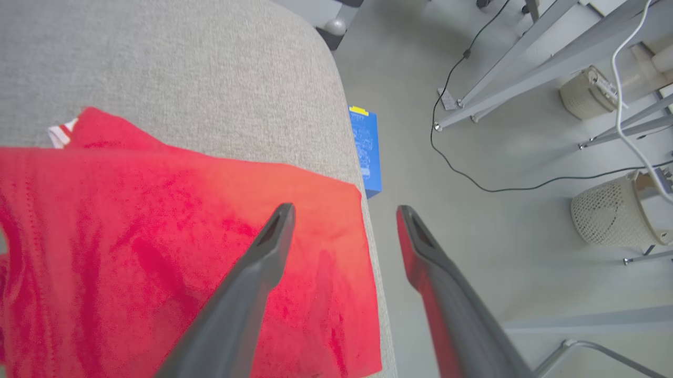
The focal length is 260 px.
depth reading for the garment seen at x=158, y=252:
0.166 metres.
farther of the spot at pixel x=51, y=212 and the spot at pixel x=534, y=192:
The spot at pixel x=534, y=192.
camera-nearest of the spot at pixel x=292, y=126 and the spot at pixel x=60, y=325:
The spot at pixel x=60, y=325.
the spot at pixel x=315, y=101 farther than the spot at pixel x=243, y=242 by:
0.065 metres.
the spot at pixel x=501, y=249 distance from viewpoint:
0.927 metres.
